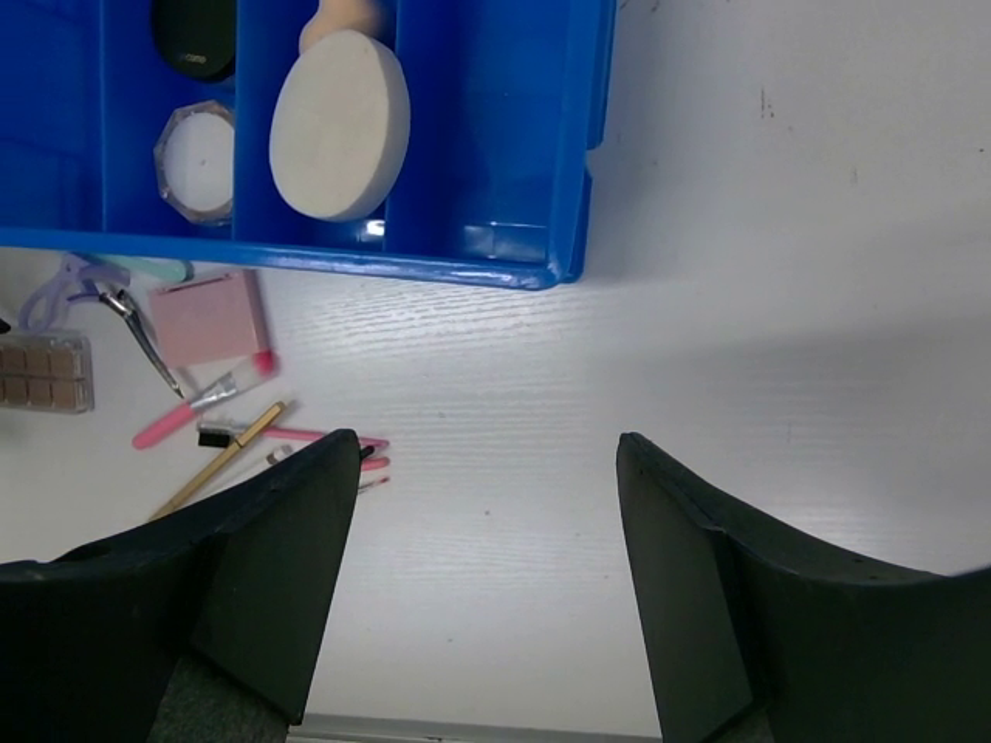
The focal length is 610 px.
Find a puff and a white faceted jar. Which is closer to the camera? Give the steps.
Puff: at (339, 129), depth ≈ 27.7 cm
White faceted jar: at (198, 160), depth ≈ 33.6 cm
Depths: 27.7 < 33.6
Answer: puff
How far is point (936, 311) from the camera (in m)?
0.285
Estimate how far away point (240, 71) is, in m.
0.294
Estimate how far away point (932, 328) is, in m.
0.286
